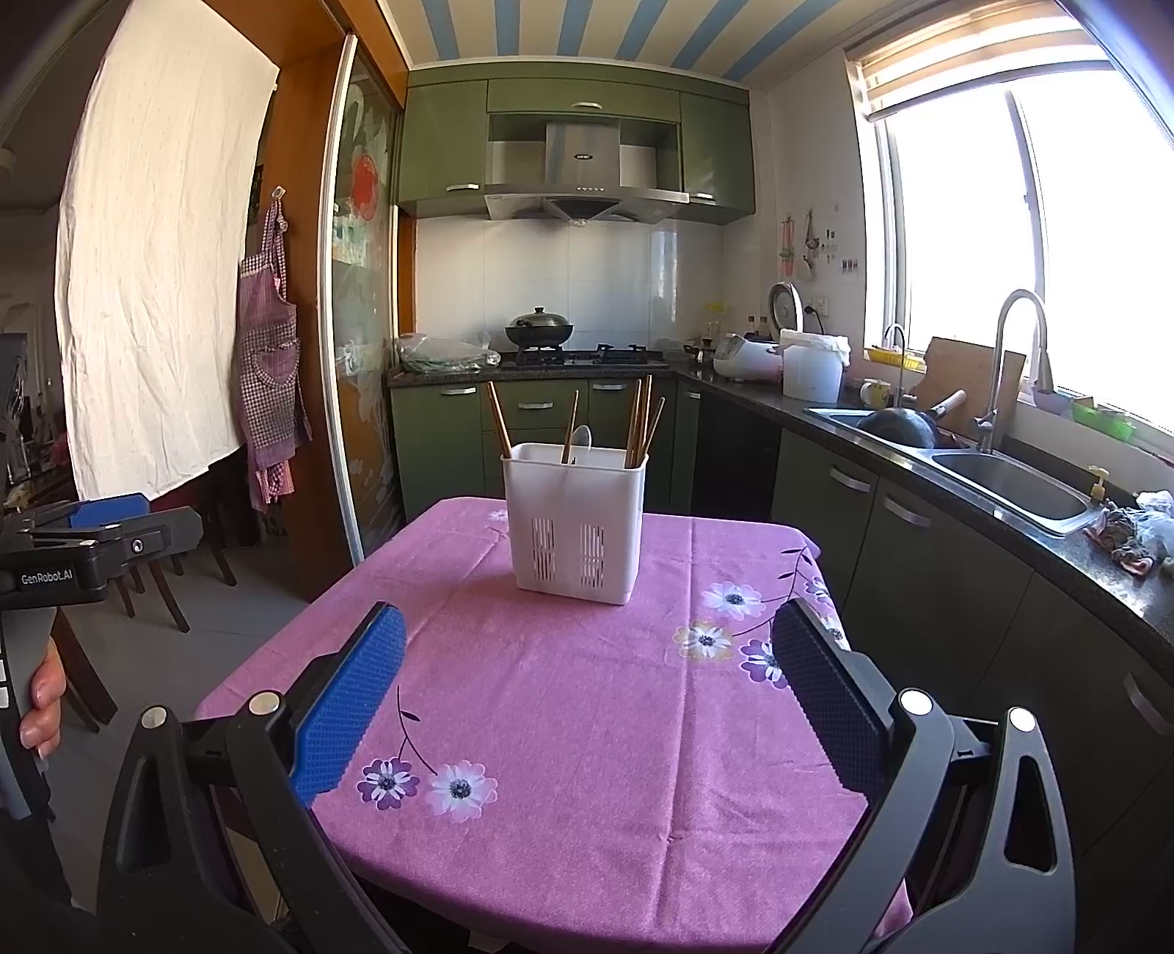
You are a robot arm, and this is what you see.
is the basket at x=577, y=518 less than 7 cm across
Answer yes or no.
no
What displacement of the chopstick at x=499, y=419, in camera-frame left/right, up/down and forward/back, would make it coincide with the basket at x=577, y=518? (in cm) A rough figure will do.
8 to the right, 10 down, 2 forward
